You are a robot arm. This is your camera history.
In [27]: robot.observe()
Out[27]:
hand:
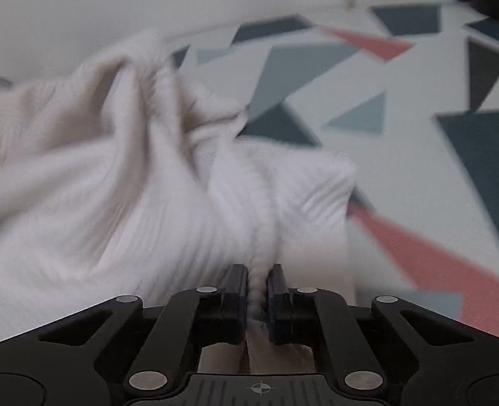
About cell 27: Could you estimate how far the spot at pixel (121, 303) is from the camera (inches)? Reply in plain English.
The spot at pixel (121, 303) sits about 3.4 inches away.
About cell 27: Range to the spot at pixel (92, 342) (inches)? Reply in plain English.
It's roughly 2.7 inches from the lens.
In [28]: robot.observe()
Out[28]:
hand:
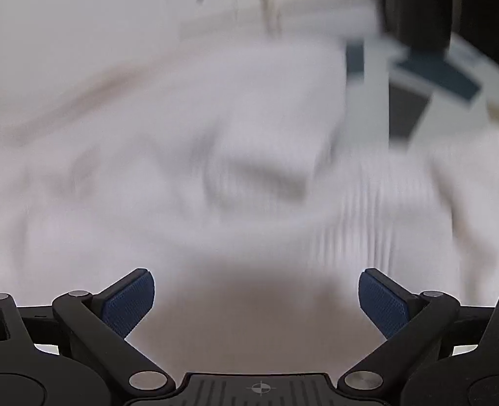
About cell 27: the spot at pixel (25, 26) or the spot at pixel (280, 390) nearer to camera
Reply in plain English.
The closer one is the spot at pixel (280, 390).
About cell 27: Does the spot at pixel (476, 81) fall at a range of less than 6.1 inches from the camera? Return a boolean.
False
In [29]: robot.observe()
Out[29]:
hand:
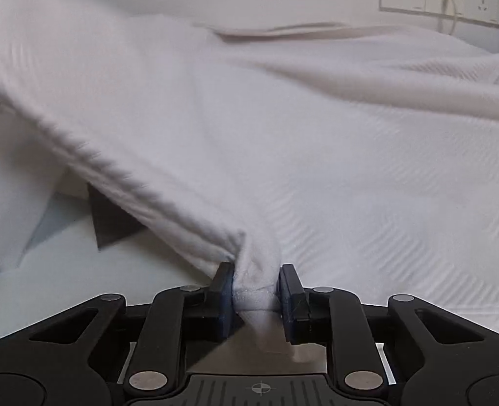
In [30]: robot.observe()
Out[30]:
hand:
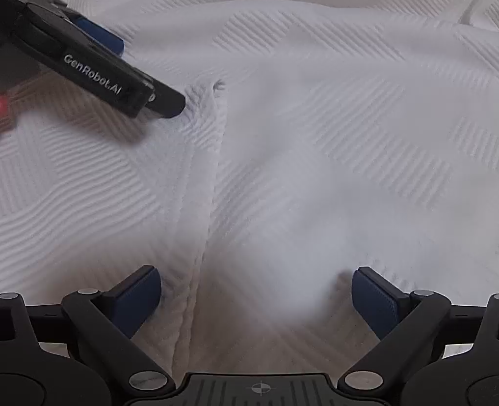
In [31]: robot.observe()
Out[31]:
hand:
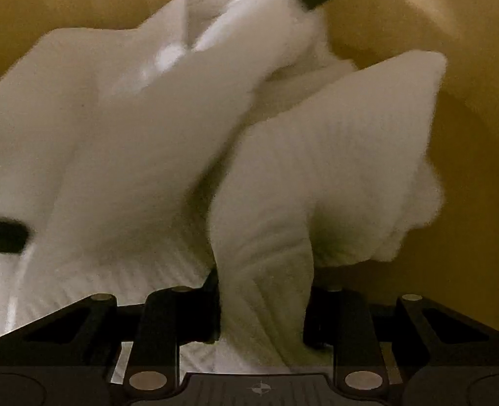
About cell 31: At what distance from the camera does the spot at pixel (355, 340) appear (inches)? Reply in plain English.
2.6 inches or so.
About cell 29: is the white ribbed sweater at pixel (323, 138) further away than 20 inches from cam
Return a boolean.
False
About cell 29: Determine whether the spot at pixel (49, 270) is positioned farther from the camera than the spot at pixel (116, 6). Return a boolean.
False
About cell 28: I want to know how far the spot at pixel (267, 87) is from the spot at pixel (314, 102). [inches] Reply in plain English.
approx 2.8 inches
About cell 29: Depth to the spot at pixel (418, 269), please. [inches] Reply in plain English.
About 7.9 inches from the camera.
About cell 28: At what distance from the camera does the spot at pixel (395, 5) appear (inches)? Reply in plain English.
It's roughly 16.0 inches from the lens.
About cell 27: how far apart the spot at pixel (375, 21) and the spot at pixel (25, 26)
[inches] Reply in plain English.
Approximately 21.8 inches.
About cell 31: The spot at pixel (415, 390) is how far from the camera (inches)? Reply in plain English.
It's about 2.0 inches away.
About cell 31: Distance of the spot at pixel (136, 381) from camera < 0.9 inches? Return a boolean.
False
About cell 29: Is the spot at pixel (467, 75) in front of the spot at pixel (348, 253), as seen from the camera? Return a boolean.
False
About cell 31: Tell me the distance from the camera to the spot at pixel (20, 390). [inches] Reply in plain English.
About 1.9 inches from the camera.
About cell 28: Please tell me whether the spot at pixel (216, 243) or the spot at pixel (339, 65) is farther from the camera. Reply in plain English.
The spot at pixel (339, 65) lies farther out.
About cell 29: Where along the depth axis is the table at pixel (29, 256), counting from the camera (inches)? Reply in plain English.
Looks like 8.9 inches.
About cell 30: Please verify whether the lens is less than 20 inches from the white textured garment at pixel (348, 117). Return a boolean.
True
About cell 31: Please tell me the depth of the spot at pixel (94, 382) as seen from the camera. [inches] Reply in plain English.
Roughly 2.1 inches.
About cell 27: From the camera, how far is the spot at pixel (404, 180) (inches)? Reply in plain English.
Approximately 8.5 inches.
